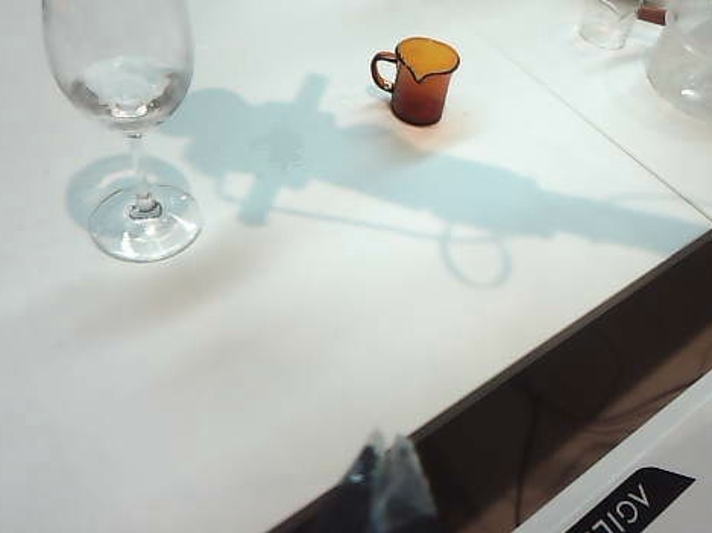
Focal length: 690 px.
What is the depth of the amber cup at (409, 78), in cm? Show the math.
Actual size ≈ 7.4 cm
Opposite edges: (397, 115), (422, 39)
Size in the image = sqrt((422 - 397)^2 + (115 - 39)^2) = 80 px
Distance = focal length * actual size / size in the image = 690 * 7.4 / 80 = 63.8 cm
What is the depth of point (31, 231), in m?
0.48
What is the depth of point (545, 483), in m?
1.05
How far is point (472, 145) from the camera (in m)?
0.64
